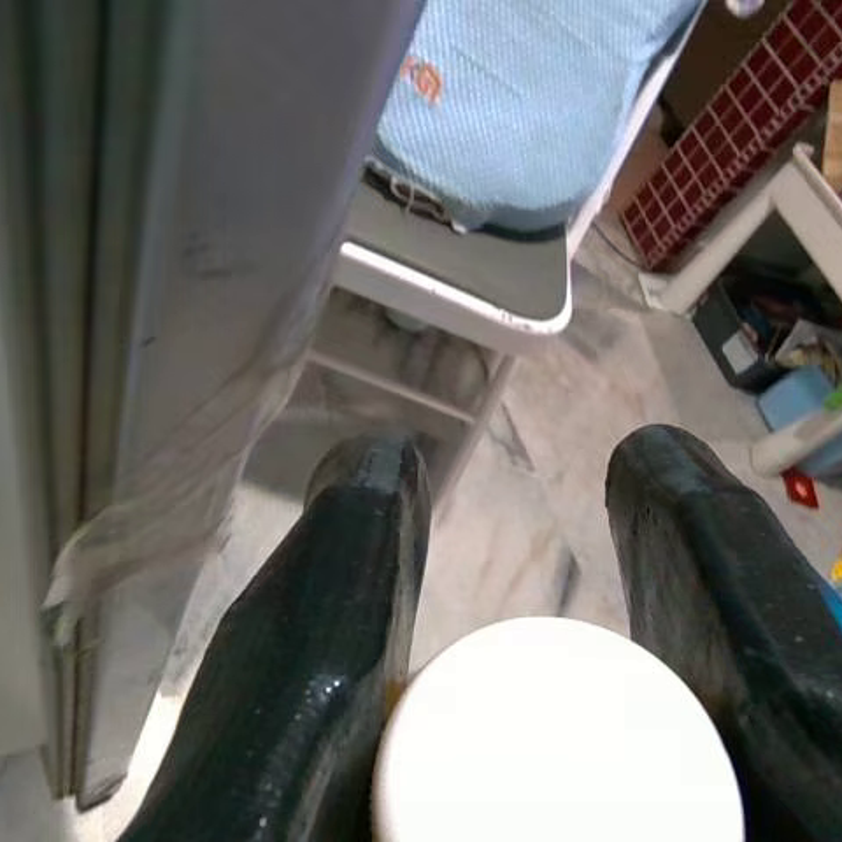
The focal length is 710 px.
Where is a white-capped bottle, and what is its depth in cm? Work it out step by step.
Pixel: (560, 739)
Endpoints: (386, 729), (714, 729)
Apparent size = 714 − 386 = 328 px
Physical size ≈ 2.7 cm
Depth = focal length × physical size ÷ apparent size = 710 × 2.7 ÷ 328 = 5.8 cm
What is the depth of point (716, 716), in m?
0.06
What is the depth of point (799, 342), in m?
1.37
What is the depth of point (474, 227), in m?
0.69
